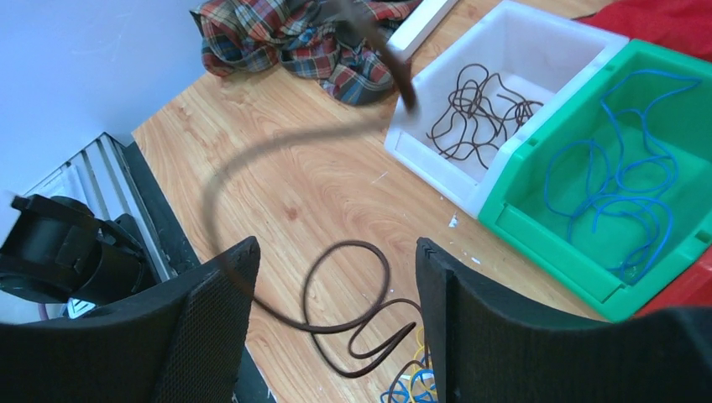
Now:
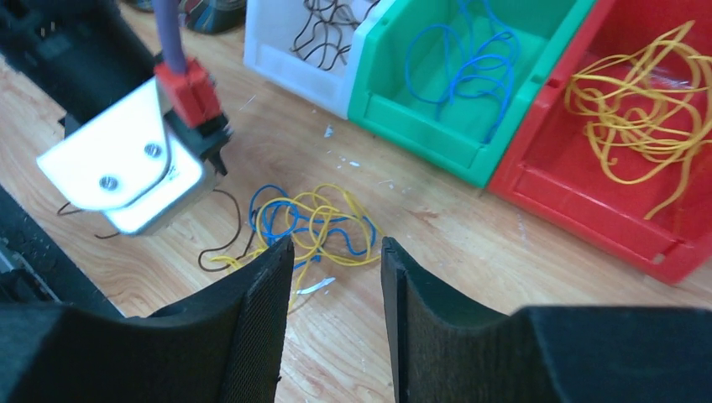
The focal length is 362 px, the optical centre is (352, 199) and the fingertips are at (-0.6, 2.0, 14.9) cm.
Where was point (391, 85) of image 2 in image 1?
[525, 194]
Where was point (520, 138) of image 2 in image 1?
[673, 294]
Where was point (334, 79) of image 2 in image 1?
[470, 181]
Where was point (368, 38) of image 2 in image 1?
[514, 156]
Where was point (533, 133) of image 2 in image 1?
[691, 293]
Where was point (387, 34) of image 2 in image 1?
[533, 155]
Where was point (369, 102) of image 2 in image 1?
[503, 212]
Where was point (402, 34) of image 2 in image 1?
[546, 153]
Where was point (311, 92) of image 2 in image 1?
[443, 186]
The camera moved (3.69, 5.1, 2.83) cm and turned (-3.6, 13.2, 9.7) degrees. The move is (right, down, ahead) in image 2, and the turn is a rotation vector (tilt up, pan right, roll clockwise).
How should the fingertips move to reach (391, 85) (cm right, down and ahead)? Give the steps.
Same point in image 1: (525, 194)
Lens distortion: small
With the camera's turn undone = (525, 194) rotated by (3.6, -13.2, -9.7) degrees = (427, 152)
Shift in y = 152 - 85 = 67 px
Pixels from centre = 152 - 199 = -47 px
Depth = (focal length * move down - pixels from centre * move ahead) / shift = (362 * 5.1 - (-47) * 2.83) / 67 = (1846.2 - (-133.01)) / 67 = 1979.21 / 67 = 29.5 cm
Right of the camera = (x - centre x) * depth / focal length = (391 - 352) * 29.5 / 362 = 3.2 cm
Down from the camera = (y - centre y) * depth / focal length = (85 - 199) * 29.5 / 362 = -9.3 cm
Offset = (right, down, depth) - fingertips = (3.2, -9.3, 29.5) - (-0.6, 2.0, 14.9) = (3.8, -11.3, 14.6) cm
Between the fingers? no
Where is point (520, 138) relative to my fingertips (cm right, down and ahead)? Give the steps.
Same point in image 1: (673, 294)
Lens distortion: small
With the camera's turn undone = (673, 294) rotated by (3.6, -13.2, -9.7) degrees = (553, 218)
Shift in y = 218 - 138 = 80 px
Pixels from centre = 218 - 199 = 19 px
Depth = (focal length * move down - pixels from centre * move ahead) / shift = (362 * 5.1 - 19 * 2.83) / 80 = (1846.2 - 53.77) / 80 = 1792.43 / 80 = 22.4 cm
Right of the camera = (x - centre x) * depth / focal length = (520 - 352) * 22.4 / 362 = 10.4 cm
Down from the camera = (y - centre y) * depth / focal length = (138 - 199) * 22.4 / 362 = -3.8 cm
Offset = (right, down, depth) - fingertips = (10.4, -3.8, 22.4) - (-0.6, 2.0, 14.9) = (11.0, -5.8, 7.5) cm
Between the fingers? no
